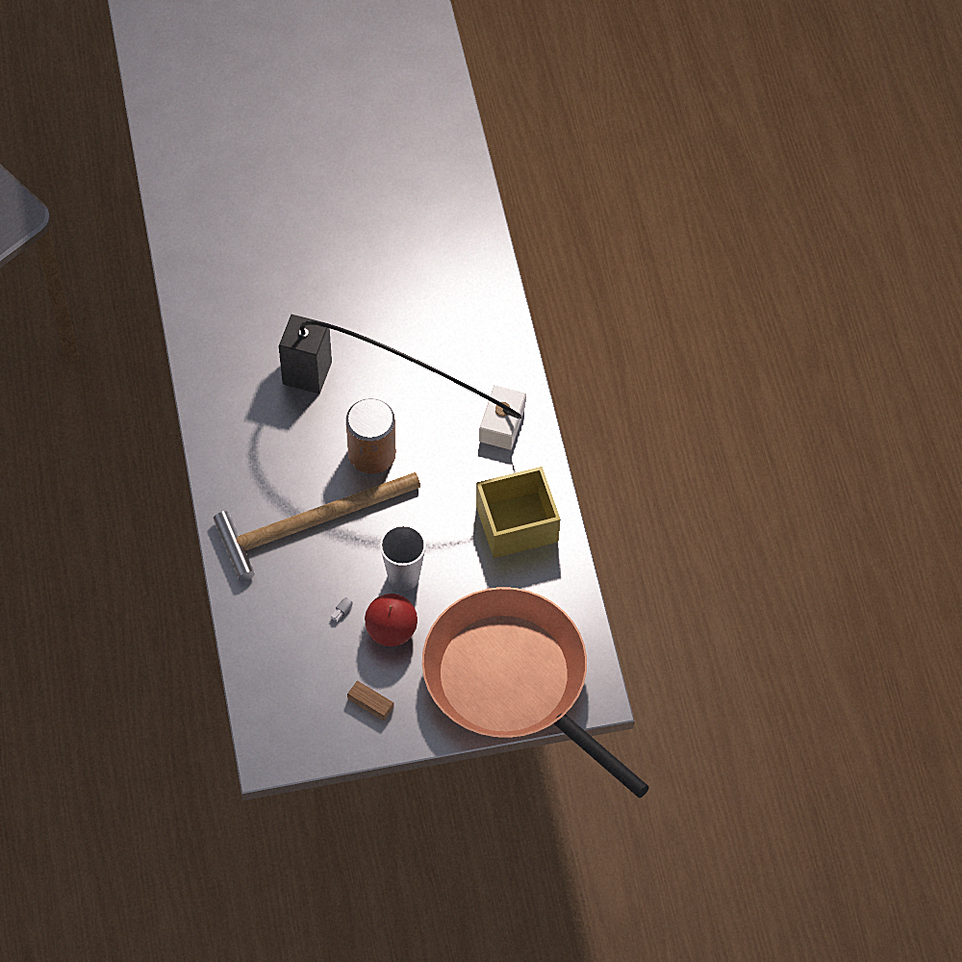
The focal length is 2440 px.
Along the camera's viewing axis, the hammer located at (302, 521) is 12.0 feet out.
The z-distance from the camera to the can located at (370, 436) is 12.0 feet.
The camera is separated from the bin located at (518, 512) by 12.2 feet.
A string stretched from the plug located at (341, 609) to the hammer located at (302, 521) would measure 0.5 feet.
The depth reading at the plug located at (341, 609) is 11.9 feet.
